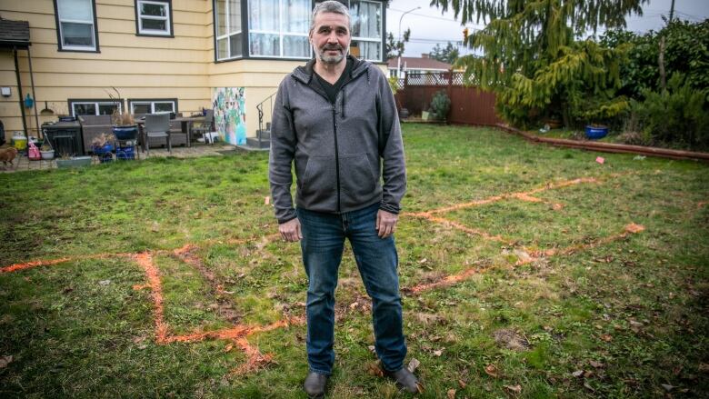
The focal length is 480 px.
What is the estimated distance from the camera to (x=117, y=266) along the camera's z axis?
15.0 feet

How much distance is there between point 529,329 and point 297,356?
1659mm

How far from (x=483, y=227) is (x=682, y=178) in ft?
16.2

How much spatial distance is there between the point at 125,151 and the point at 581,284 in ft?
32.2

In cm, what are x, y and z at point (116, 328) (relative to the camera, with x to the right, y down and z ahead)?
(-169, 92, 344)

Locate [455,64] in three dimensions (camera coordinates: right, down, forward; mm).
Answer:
(3093, -4133, 14766)

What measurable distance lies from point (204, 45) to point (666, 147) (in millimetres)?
12429

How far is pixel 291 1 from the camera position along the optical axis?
13117mm

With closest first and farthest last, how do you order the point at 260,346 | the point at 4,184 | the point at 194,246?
the point at 260,346
the point at 194,246
the point at 4,184

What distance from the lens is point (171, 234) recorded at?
18.3 feet

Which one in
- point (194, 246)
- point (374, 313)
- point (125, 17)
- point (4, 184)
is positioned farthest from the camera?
point (125, 17)

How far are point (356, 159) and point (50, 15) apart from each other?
43.0 feet

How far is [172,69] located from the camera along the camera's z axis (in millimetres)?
13992

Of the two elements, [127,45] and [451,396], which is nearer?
[451,396]

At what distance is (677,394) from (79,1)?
1467 centimetres

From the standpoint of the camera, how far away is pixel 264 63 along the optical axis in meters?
12.8

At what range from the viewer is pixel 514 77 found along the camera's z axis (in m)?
13.8

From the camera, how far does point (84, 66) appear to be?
41.9ft

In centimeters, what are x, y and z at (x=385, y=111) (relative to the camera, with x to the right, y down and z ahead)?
(17, -47, 258)

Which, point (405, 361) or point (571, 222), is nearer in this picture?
point (405, 361)

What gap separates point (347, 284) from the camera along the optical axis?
4.18m

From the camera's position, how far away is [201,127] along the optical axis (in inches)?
556

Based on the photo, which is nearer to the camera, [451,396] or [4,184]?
[451,396]
